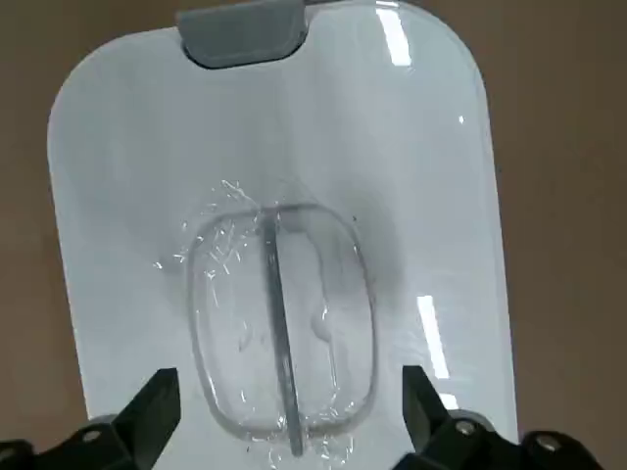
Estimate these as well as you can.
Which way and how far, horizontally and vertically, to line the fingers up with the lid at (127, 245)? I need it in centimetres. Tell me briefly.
That's 8.9 centimeters left and 4.5 centimeters up.
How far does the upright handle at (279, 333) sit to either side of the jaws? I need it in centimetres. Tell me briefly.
Close to 1.0 centimeters left.
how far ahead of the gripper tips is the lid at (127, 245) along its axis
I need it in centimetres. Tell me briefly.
The lid at (127, 245): 4.6 centimeters.
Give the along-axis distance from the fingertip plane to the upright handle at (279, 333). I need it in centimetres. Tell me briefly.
4.1 centimeters from the fingertips.
